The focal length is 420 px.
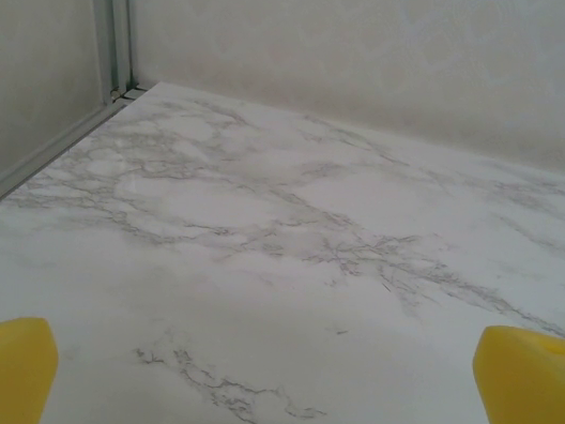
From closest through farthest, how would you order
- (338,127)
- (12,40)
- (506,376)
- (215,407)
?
(506,376) < (215,407) < (12,40) < (338,127)

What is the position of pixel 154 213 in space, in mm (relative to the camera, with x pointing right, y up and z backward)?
(-91, -1, -294)

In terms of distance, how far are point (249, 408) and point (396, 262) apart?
0.15 m

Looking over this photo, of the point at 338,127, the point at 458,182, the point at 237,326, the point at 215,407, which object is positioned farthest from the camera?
the point at 338,127

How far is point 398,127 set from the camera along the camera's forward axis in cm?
48.4

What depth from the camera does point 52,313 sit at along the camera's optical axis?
0.712 feet

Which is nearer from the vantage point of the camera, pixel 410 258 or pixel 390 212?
pixel 410 258

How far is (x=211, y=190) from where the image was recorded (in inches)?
12.86

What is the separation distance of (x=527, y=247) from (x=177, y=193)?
10.77 inches

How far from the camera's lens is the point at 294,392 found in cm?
20.6

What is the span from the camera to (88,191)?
0.993 ft

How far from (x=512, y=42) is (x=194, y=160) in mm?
323

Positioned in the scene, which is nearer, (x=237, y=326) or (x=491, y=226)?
(x=237, y=326)

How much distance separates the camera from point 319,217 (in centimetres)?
32.1

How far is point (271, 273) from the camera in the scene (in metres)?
0.27

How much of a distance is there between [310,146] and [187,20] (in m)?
0.21

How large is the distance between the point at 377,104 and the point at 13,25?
358 mm

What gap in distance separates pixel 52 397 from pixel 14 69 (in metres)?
0.29

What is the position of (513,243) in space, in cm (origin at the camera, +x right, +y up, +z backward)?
(18.0, -2.5, -33.4)

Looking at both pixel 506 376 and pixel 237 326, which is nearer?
pixel 506 376

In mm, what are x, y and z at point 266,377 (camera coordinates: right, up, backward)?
(-8, -83, -209)

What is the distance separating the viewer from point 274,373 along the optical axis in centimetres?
21.2

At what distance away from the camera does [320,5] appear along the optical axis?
0.43 meters
